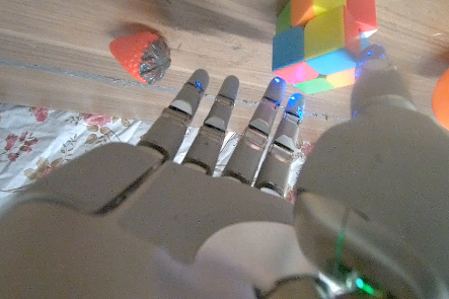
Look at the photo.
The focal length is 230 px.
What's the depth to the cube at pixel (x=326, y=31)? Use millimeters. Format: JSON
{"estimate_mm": 125}
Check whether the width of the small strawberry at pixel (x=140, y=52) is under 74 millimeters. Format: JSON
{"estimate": true}
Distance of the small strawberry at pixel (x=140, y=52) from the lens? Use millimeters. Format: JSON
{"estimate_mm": 183}
